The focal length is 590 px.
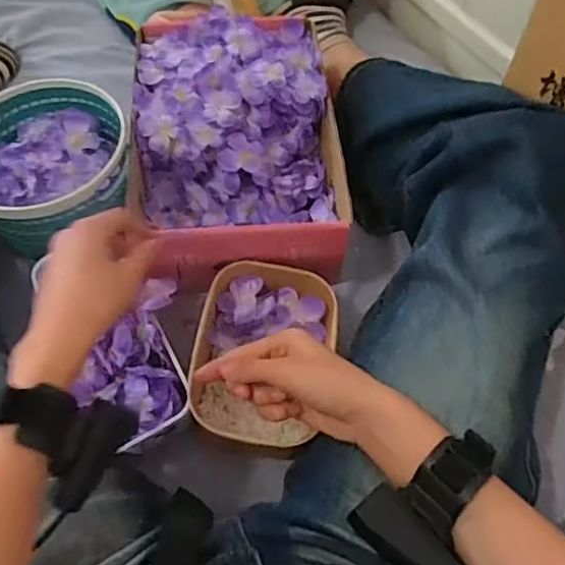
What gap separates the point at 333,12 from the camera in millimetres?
786

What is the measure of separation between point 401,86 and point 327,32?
180 mm

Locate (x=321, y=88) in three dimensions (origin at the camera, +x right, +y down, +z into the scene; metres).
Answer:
(0.042, -0.212, 0.640)

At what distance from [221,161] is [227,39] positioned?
144 millimetres

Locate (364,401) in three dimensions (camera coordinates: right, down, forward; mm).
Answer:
(58, 84, 428)

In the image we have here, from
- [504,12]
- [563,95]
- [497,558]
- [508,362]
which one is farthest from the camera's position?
[504,12]

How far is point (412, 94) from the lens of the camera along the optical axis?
655mm

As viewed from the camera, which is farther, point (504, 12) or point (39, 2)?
point (39, 2)

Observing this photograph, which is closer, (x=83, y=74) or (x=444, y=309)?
(x=444, y=309)

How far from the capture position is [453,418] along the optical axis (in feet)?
1.496

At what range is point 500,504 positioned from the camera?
38.3 centimetres

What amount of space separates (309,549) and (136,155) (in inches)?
16.10

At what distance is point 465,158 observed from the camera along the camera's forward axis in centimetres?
53.2

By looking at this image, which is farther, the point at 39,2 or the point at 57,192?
the point at 39,2

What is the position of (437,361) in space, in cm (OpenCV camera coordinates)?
(12.1, 6.2, 47.6)

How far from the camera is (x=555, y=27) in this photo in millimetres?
518

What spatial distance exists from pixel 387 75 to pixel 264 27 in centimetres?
15.7

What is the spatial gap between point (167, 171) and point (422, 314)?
32.0 centimetres

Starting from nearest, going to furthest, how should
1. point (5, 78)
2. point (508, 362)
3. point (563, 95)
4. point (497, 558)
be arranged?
point (497, 558) → point (508, 362) → point (563, 95) → point (5, 78)

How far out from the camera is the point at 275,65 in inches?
24.95

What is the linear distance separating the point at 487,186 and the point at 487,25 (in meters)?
0.307

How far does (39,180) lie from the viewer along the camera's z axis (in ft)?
1.910

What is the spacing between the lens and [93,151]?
608mm
